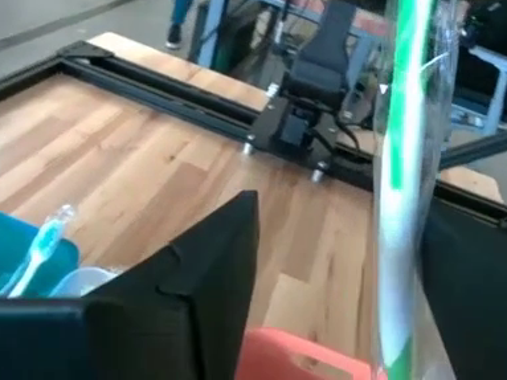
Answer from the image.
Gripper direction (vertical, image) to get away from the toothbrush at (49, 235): up.
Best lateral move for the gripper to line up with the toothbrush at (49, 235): left.
